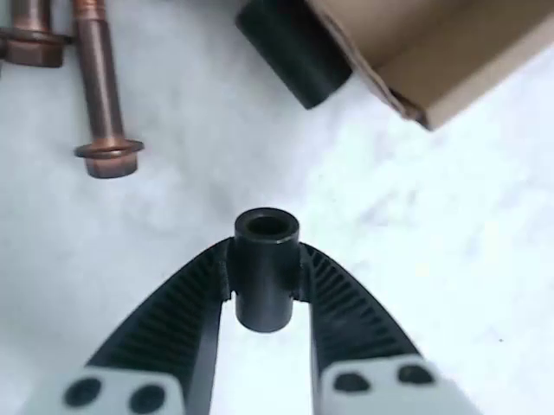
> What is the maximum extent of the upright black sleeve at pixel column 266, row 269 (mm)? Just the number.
42
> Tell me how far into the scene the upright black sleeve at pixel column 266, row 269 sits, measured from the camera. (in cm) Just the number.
11.9
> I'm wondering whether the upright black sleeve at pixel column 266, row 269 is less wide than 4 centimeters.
Yes
